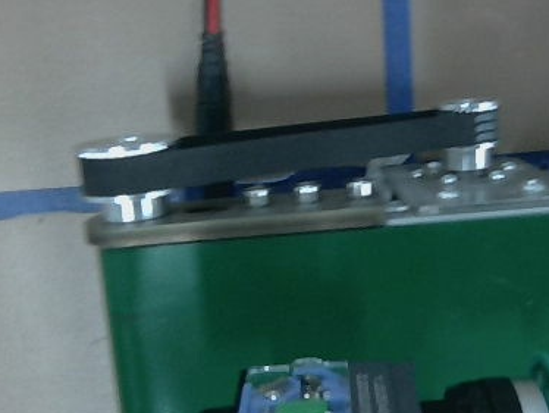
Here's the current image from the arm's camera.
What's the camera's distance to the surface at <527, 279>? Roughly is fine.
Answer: 7 inches.
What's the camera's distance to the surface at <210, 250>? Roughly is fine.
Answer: 7 inches.
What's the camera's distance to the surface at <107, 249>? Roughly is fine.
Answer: 7 inches.
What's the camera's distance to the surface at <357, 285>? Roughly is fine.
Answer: 7 inches.
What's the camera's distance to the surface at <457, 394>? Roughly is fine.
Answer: 6 inches.
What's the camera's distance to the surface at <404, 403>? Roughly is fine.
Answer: 5 inches.
